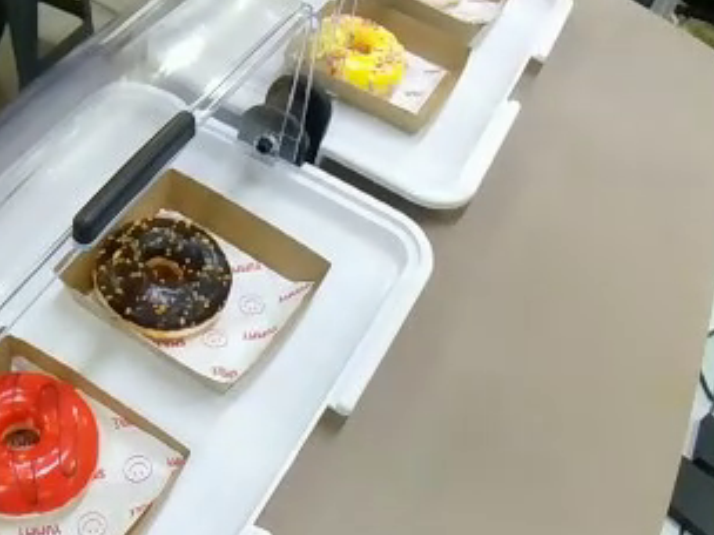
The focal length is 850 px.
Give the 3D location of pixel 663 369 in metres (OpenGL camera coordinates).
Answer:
(0.256, -0.078, -0.675)

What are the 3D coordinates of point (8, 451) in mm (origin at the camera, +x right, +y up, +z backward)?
(-196, -102, -442)

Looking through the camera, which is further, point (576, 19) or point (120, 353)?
point (576, 19)

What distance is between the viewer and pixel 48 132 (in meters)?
0.431

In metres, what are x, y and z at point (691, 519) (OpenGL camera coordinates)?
(0.330, -0.230, -0.756)

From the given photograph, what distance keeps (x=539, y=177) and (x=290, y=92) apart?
0.267 meters

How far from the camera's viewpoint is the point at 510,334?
0.649 meters

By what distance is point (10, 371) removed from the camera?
0.495 meters

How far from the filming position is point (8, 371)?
495 millimetres

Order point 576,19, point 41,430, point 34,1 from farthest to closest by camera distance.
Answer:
point 34,1
point 576,19
point 41,430

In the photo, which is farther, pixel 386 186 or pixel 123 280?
pixel 386 186

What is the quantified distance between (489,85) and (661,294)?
0.259 metres

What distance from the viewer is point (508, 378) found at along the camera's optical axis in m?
0.622

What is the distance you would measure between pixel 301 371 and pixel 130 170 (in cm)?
23.0

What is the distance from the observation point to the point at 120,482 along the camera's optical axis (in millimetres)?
483

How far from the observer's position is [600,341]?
2.204ft

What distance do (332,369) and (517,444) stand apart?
0.474 feet

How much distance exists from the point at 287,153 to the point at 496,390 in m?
0.235

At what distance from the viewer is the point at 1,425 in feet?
1.492

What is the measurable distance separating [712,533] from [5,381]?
2.143ft

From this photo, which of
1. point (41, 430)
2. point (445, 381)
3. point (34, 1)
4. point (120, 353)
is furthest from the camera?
point (34, 1)

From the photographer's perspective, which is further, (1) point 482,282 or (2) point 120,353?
(1) point 482,282

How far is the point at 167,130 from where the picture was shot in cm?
39.9
